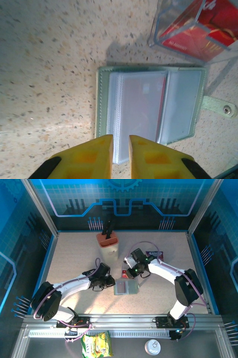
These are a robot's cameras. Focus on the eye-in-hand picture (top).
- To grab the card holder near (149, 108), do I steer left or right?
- Right
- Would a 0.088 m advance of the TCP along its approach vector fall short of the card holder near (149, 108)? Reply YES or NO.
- NO
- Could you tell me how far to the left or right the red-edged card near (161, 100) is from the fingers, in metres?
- 0.044 m to the right
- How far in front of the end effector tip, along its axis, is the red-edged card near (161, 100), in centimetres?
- About 7.0 cm
